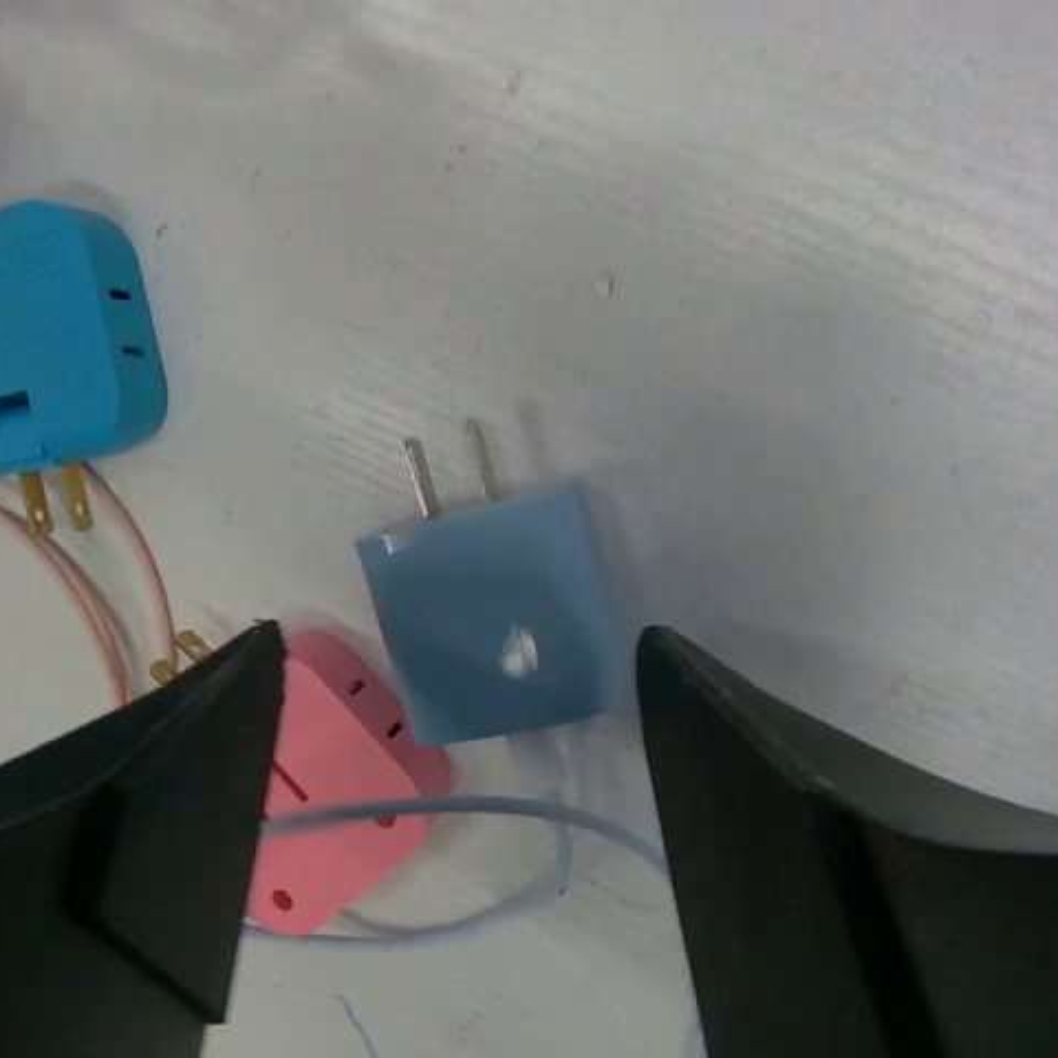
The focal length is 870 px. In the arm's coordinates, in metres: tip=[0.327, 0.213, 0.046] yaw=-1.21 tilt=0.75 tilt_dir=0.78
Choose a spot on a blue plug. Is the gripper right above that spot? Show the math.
Blue plug: pixel (490, 600)
Where the gripper would land: (481, 628)
Gap right in the image ≈ 0.001 m
Gap up in the image ≈ 0.006 m
Image right, in the arm's axes = (cos(yaw), sin(yaw)) = (cos(-1.21), sin(-1.21)) = (0.353, -0.936)
Image up, in the arm's axes = (-sin(yaw), cos(yaw)) = (0.936, 0.353)
Move = gap right × image right + gap up × image up = 0.001 × (0.353, -0.936) + 0.006 × (0.936, 0.353) = (0.006, 0.001) m
Target = tip + move = (0.327, 0.213) + (0.006, 0.001) = (0.333, 0.214) m
Length of the move = √(0.006² + 0.001²) = 0.006 m
Lined up (within 0.02 m)? 0.006 < 0.02, so yes
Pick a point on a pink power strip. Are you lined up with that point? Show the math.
Pink power strip: pixel (344, 750)
Where the gripper would land: (481, 628)
Gap right in the image ≈ -0.036 m
Gap up in the image ≈ -0.035 m
Image right, in the arm's axes = (cos(yaw), sin(yaw)) = (cos(-1.21), sin(-1.21)) = (0.353, -0.936)
Image up, in the arm's axes = (-sin(yaw), cos(yaw)) = (0.936, 0.353)
Move = gap right × image right + gap up × image up = -0.036 × (0.353, -0.936) + (-0.035) × (0.936, 0.353) = (-0.045, 0.021) m
Target = tip + move = (0.327, 0.213) + (-0.045, 0.021) = (0.282, 0.234) m
Length of the move = √((-0.045)² + 0.021²) = 0.050 m
Lined up (within 0.02 m)? 0.050 ≥ 0.02, so no
